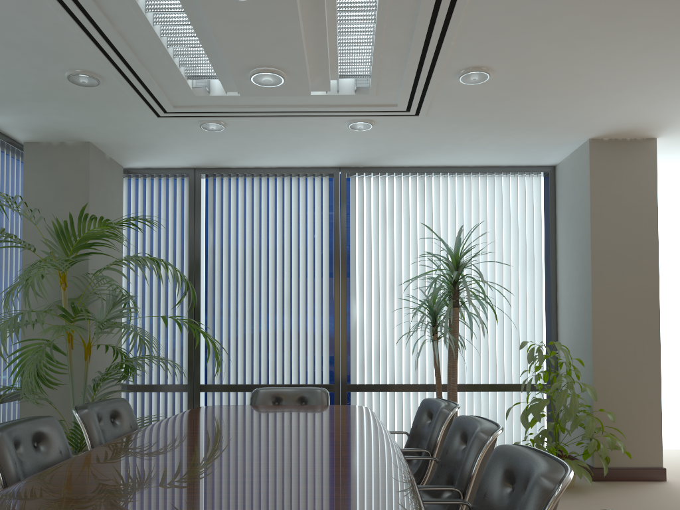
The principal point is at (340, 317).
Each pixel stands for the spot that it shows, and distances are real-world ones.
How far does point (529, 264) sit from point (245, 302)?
303 cm

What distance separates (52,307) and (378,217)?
3275 mm

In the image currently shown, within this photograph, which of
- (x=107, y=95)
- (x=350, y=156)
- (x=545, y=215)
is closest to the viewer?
(x=107, y=95)

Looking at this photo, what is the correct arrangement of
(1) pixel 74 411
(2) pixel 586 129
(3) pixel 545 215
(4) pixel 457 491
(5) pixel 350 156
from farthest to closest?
(3) pixel 545 215, (5) pixel 350 156, (2) pixel 586 129, (1) pixel 74 411, (4) pixel 457 491

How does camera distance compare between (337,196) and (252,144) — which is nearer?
(252,144)

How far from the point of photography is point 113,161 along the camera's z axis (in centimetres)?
583

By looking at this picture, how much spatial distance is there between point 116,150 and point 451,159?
128 inches

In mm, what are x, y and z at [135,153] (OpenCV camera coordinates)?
(-1973, -1576, 5641)

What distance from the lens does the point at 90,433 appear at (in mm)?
3509

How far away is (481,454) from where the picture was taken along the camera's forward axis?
102 inches

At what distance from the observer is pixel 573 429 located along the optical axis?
4765 millimetres

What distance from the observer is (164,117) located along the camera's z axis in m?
4.68

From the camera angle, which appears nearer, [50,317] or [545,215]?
[50,317]

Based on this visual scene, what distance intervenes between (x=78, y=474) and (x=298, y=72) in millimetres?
2524

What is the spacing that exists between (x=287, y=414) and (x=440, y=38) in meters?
2.54

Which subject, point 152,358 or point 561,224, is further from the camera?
point 561,224

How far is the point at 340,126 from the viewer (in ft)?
16.1

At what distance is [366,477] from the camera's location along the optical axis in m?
2.21

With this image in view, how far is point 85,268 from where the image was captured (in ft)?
17.2

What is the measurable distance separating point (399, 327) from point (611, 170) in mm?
2466

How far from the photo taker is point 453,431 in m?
3.12

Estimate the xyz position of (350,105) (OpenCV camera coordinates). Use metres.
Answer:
(0.08, -1.61, 4.47)

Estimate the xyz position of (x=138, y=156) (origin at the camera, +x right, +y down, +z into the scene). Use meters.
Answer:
(-1.97, -1.57, 5.72)
